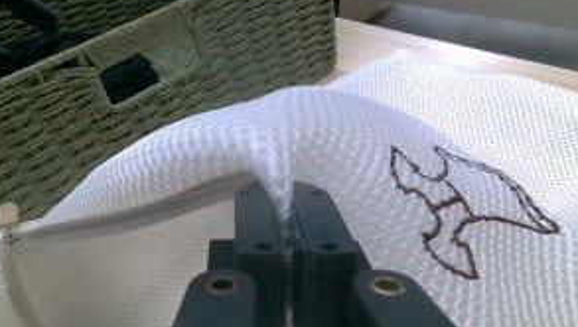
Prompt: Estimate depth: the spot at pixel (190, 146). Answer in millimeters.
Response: 139 mm

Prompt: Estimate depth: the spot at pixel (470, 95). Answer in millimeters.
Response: 363 mm

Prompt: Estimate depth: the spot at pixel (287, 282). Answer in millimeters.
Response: 89 mm

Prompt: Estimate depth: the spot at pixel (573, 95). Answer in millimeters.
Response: 339 mm

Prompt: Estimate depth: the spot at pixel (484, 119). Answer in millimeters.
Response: 343 mm

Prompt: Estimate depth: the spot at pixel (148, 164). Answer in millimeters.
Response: 144 mm

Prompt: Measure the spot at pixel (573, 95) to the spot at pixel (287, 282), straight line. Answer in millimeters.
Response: 331 mm

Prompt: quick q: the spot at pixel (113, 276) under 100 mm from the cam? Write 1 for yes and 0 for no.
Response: 0

